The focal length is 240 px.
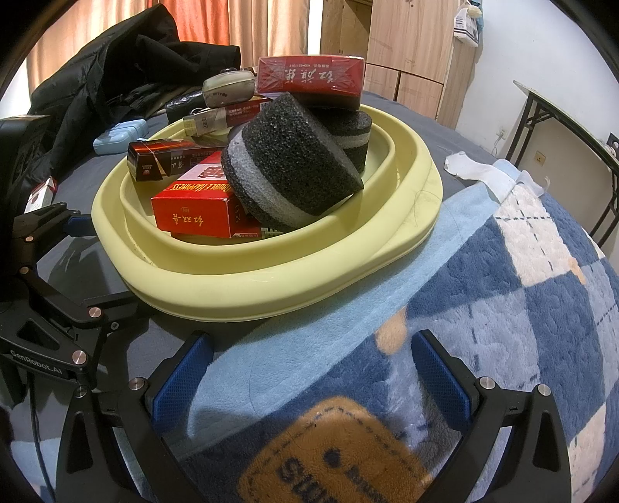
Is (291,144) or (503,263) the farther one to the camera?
(503,263)

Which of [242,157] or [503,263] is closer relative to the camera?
[242,157]

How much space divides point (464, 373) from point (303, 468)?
0.222ft

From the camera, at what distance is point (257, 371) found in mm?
89

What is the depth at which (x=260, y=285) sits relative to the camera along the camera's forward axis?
81 millimetres

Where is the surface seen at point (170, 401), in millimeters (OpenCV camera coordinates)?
(-49, 46, 62)

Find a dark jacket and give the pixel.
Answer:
[115,69]

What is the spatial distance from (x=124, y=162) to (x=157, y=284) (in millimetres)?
185

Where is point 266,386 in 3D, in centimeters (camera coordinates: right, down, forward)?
(-1.7, 4.6, 8.4)

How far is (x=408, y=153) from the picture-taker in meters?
0.14

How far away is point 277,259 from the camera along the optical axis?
0.335 feet

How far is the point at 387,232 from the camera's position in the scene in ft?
0.31

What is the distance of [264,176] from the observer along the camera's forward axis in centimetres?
9.6

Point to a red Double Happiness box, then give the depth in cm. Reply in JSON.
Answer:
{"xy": [197, 213], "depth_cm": 11.5}

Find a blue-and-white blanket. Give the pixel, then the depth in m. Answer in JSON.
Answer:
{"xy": [503, 290], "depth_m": 0.106}

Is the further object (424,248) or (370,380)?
(424,248)

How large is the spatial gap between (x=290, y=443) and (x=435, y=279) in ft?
0.34

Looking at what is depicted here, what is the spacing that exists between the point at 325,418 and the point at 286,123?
0.11 metres

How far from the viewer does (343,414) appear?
7.7cm

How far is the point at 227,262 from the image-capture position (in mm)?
100

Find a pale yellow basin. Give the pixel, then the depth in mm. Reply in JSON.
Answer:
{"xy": [270, 279], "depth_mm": 81}
